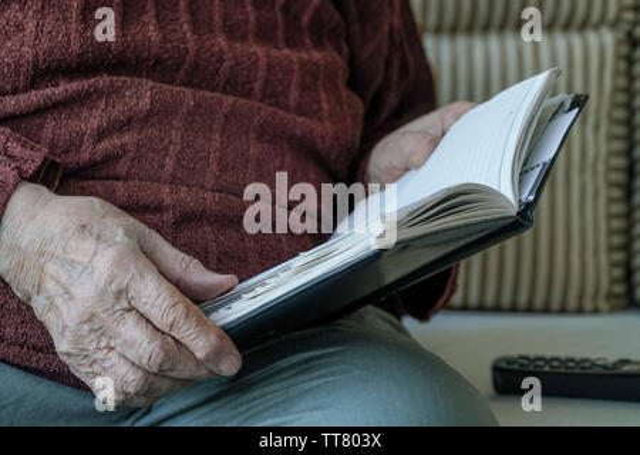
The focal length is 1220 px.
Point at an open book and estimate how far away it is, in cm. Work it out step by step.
Pixel: (420, 218)
Edge pixels: (232, 337), (585, 101)
Span in pixels = sqrt((585 - 232)**2 + (337 - 101)**2) = 425 px
Real span ~ 26.0 cm
Distance = focal length * real span / span in pixels = 1220 * 26.0 / 425 = 74.6 cm
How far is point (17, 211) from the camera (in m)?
0.785
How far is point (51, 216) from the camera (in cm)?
77.2
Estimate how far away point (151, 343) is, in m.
0.727
